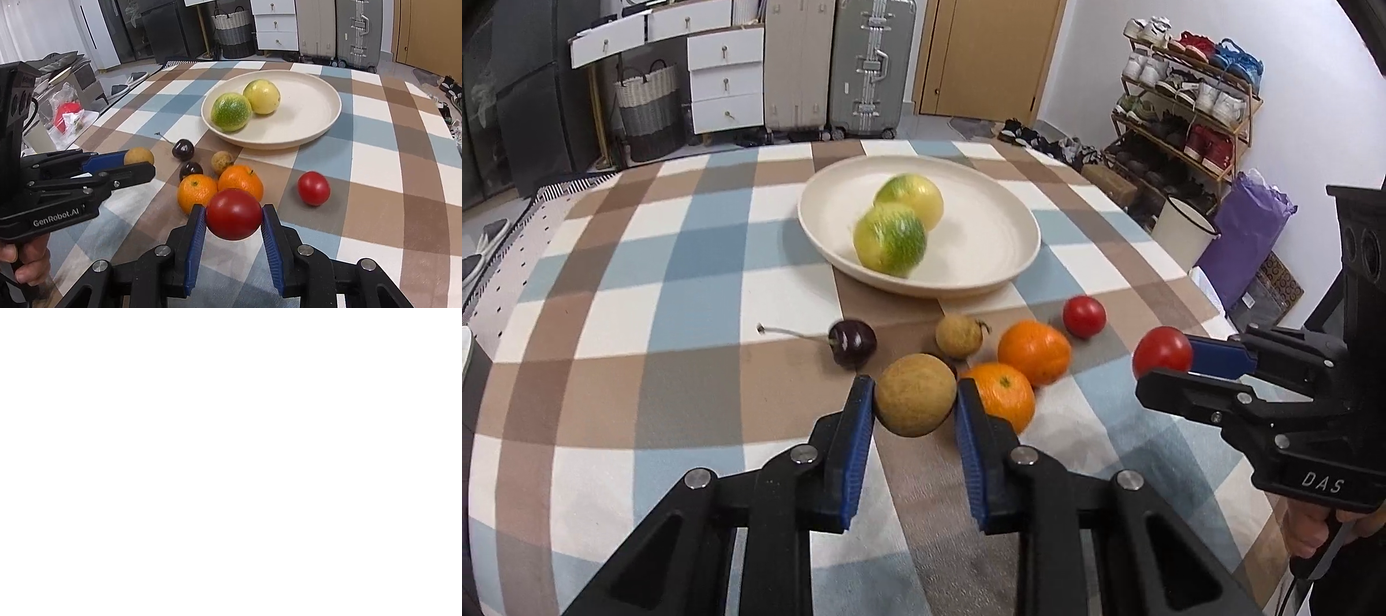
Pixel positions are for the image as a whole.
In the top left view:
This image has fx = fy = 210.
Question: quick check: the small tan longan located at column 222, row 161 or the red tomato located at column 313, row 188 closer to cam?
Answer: the red tomato

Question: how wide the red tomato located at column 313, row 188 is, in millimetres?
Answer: ~32 millimetres

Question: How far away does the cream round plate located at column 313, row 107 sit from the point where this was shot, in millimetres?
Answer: ~318 millimetres

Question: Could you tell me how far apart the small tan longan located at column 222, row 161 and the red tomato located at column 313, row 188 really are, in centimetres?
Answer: ~10.4 centimetres

